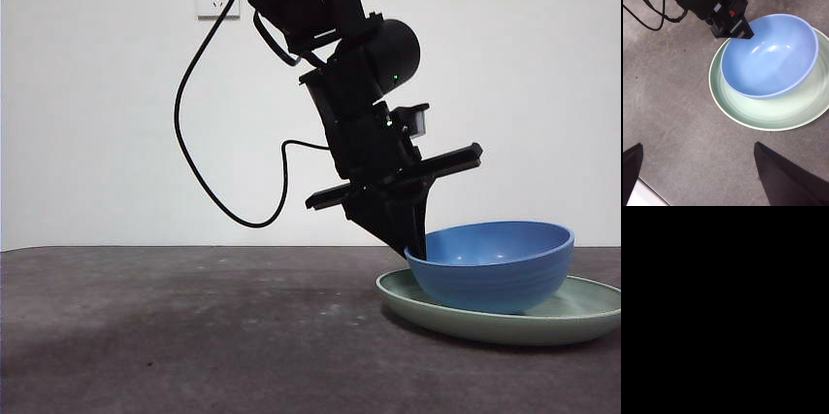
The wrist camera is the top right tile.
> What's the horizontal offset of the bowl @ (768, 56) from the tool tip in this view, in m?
My estimate is 0.118 meters to the right.
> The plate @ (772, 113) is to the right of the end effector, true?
yep
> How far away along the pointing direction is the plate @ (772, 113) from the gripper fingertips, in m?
Approximately 0.174 meters.
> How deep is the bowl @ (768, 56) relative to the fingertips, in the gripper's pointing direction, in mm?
About 231 millimeters along the axis.
